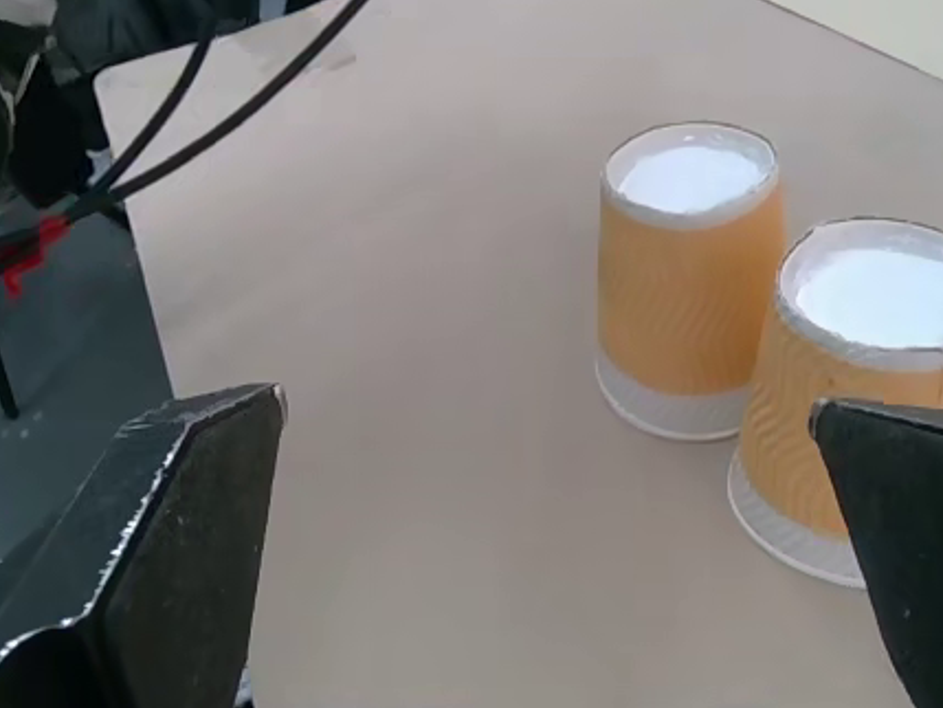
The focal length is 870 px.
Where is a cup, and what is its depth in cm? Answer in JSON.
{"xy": [695, 203], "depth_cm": 24.9}
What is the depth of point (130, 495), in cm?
6.6
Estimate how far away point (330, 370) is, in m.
0.35
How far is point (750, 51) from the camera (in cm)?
49.3
